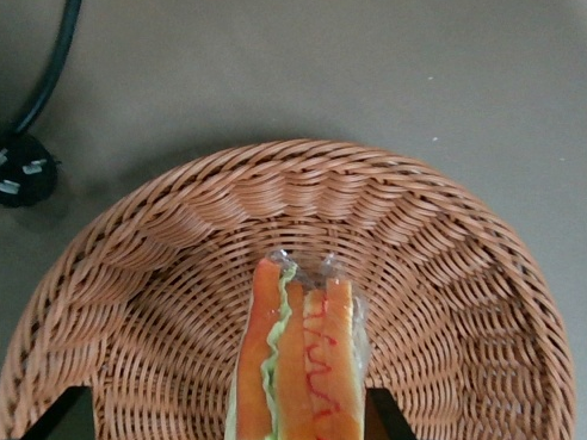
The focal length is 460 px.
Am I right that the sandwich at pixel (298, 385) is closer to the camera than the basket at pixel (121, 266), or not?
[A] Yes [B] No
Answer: A
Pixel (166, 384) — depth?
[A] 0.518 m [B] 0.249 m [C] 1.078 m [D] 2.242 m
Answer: B
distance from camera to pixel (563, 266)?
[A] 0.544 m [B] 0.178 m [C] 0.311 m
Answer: C
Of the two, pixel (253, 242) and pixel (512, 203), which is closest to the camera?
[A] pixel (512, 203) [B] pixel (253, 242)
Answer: B
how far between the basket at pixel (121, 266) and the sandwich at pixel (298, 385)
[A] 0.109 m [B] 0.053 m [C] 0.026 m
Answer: A
